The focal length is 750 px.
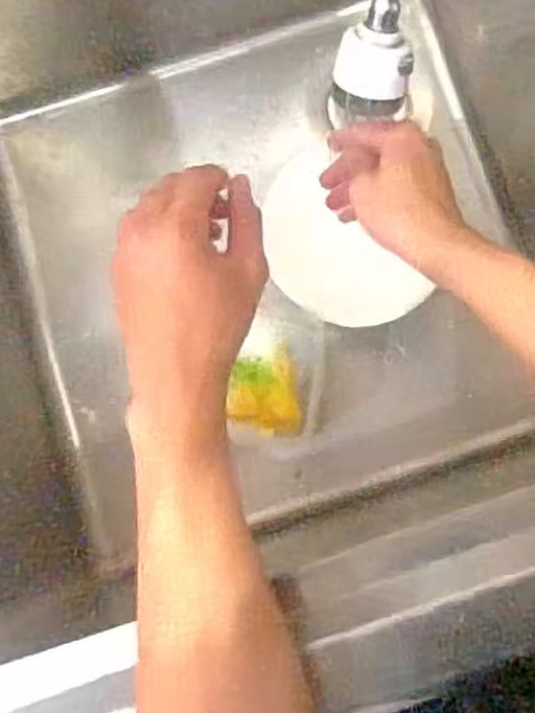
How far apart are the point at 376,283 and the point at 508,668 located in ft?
1.16

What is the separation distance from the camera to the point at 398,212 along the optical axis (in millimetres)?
469

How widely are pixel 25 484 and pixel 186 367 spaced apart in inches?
13.54

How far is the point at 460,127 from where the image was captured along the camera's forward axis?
0.75 metres

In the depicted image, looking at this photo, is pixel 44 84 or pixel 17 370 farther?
pixel 44 84

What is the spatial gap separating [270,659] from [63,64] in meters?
0.67

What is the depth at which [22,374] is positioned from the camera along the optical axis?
76.0cm

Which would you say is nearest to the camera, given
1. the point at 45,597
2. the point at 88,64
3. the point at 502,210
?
the point at 45,597

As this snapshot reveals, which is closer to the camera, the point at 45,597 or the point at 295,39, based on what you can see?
the point at 45,597

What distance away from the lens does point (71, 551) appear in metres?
0.71

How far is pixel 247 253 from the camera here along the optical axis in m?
0.43

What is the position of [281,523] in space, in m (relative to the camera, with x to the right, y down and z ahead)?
(0.016, 0.152, 0.712)

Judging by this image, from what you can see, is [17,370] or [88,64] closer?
[17,370]

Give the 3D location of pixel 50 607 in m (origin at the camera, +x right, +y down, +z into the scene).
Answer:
(-0.172, 0.202, 0.656)

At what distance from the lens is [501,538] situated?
466 mm

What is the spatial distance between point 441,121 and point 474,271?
15.30 inches

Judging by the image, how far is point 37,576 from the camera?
654 millimetres

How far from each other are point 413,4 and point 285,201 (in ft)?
0.91

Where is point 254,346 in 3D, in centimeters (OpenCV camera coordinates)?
(-1.0, -1.1, 72.8)

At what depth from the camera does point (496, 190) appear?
29.02 inches

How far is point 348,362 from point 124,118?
36.6 centimetres

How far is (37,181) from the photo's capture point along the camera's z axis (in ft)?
2.75

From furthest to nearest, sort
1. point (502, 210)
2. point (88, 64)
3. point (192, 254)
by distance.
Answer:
1. point (88, 64)
2. point (502, 210)
3. point (192, 254)
